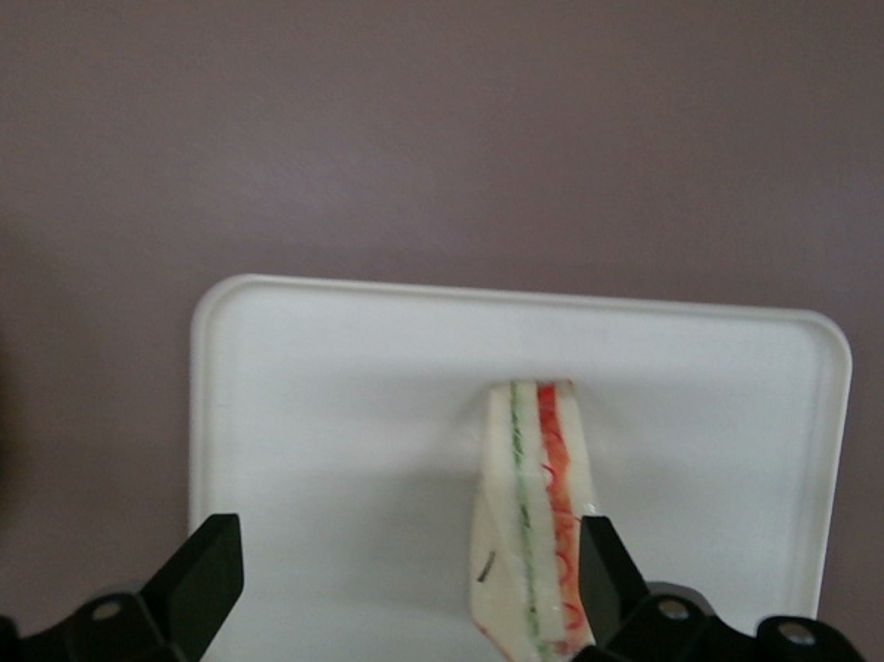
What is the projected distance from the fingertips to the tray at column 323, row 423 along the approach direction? About 16.7 centimetres, forward only.
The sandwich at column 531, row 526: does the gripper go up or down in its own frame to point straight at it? The gripper should go down.
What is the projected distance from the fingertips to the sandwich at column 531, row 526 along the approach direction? About 12.9 centimetres, forward only.
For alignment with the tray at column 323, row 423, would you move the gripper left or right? Left, judging by the image.
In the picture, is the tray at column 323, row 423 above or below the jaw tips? The tray at column 323, row 423 appears above the jaw tips in the picture.
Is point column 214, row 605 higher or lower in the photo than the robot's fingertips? In the photo, point column 214, row 605 appears lower than the robot's fingertips.
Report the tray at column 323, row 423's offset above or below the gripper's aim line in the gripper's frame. You'd move 2.3 centimetres down.
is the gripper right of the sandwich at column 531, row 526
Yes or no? No.
